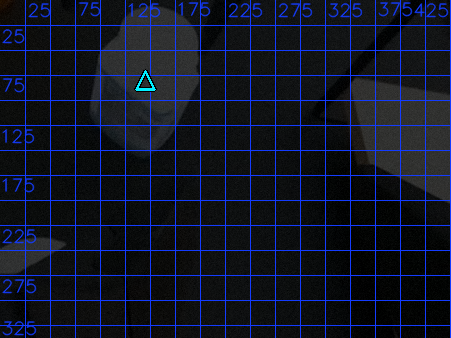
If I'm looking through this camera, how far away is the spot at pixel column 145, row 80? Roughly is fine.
Roughly 223 mm.
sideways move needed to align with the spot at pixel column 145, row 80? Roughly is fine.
Close to 54 mm to the left.
